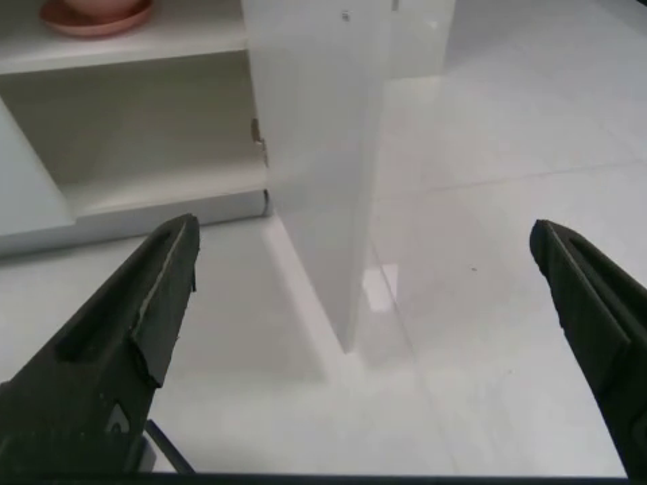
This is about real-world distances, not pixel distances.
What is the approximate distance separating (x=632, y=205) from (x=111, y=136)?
1.171 metres

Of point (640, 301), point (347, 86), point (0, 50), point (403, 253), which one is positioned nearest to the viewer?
point (640, 301)

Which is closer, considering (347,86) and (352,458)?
(347,86)

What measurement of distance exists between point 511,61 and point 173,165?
110.6 centimetres

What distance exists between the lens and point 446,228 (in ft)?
3.107

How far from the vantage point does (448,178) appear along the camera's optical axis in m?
1.042

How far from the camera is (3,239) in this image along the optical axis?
93.3 centimetres

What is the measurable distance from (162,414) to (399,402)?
0.382 meters

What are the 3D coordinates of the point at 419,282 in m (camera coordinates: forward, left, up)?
(0.861, -0.190, -0.078)

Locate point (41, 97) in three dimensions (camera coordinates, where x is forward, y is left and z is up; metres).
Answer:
(1.003, 0.638, 0.328)

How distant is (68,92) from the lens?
101.8 centimetres

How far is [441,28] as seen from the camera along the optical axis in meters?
1.300

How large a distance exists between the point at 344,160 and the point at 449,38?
122.9 centimetres

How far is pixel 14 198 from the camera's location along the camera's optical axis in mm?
800

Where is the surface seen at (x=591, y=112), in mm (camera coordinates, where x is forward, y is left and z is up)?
(1209, -755, 367)

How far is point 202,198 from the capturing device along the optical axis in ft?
2.977

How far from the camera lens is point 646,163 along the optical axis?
1.083 meters

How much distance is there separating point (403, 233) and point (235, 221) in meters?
0.363

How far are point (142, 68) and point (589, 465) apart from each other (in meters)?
1.210

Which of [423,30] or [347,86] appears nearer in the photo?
[347,86]

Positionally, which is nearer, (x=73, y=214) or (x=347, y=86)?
(x=347, y=86)

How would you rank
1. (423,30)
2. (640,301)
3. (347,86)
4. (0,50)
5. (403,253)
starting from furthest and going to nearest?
(423,30), (403,253), (0,50), (347,86), (640,301)

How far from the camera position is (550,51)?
1.409 m
